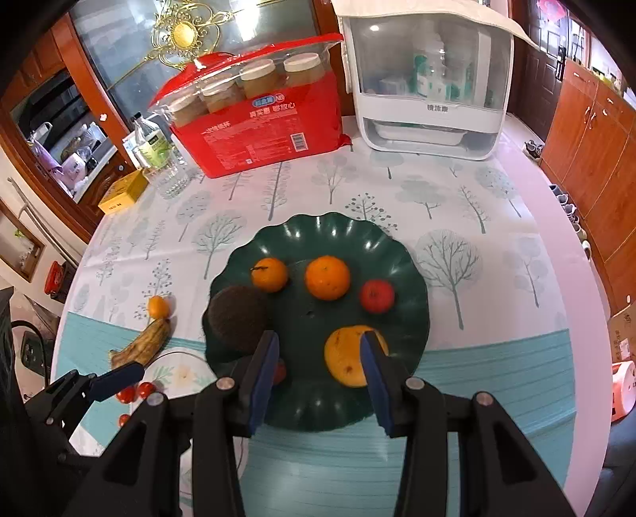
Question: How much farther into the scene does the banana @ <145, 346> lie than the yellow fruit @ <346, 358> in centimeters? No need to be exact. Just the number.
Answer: 7

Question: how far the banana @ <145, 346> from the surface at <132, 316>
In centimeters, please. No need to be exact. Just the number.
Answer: 10

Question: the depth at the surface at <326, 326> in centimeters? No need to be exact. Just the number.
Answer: 24

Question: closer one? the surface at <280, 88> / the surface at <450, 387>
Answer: surface at <450, 387>

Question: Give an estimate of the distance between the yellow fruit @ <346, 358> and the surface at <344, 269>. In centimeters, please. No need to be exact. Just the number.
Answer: 9

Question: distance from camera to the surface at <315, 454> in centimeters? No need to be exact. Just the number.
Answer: 19

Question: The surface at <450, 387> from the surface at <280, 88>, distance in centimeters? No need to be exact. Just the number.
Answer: 44

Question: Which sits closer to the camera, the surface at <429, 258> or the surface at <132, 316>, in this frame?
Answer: surface at <429, 258>

